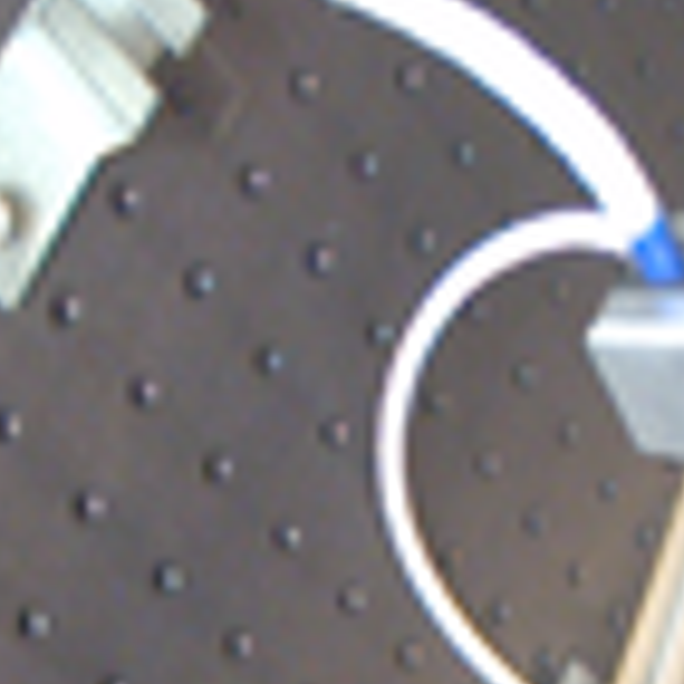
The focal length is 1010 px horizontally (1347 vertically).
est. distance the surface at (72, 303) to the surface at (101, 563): 4.7 cm.
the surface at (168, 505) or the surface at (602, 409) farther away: The surface at (602, 409).
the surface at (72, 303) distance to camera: 23.1 cm.
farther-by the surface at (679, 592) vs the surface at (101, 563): 11.9 cm.
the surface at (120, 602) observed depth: 23.7 cm.
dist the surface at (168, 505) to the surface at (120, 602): 2.1 cm.
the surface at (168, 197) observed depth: 24.3 cm.
